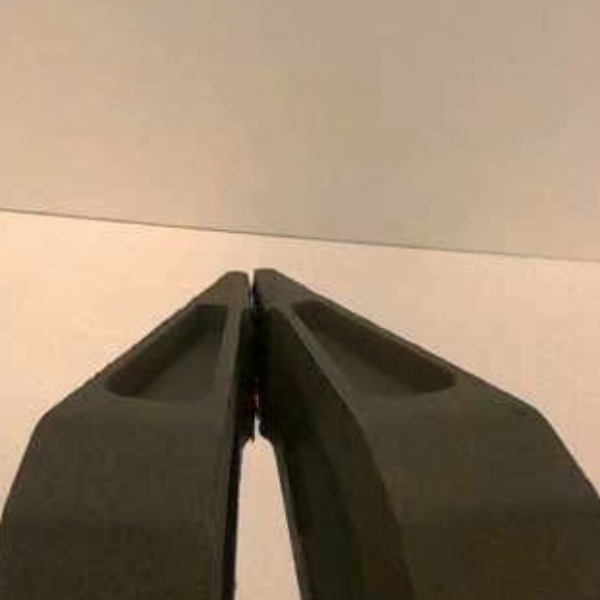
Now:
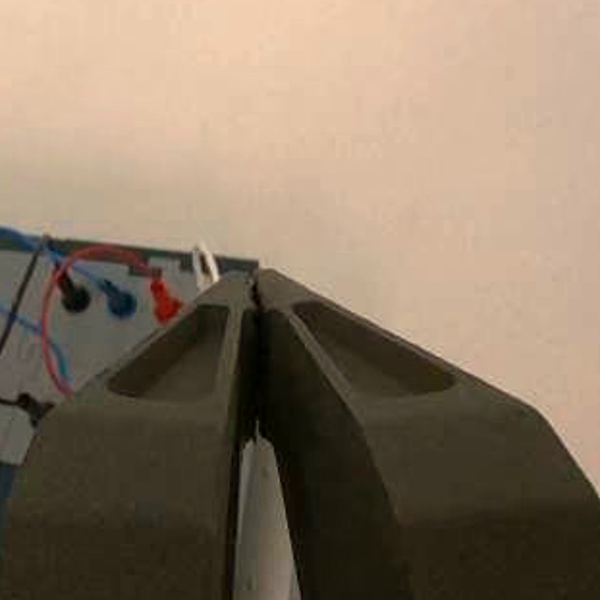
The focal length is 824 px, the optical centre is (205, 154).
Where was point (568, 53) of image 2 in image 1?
hidden
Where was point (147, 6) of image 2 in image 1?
out of view
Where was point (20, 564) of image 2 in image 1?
on the gripper
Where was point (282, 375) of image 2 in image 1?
on the gripper
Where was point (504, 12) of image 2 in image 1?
hidden
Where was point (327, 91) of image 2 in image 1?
hidden
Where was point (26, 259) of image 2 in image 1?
out of view
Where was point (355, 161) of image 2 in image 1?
hidden
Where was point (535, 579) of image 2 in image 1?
on the gripper
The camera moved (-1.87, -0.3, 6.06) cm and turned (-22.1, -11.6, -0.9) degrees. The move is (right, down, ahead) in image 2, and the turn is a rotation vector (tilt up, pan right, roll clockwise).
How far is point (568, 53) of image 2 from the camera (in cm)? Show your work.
In image 1: hidden, so can't triangulate
Depth: about 54.1 cm
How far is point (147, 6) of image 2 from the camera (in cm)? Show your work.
In image 1: out of view, so can't triangulate
Depth: about 61.3 cm
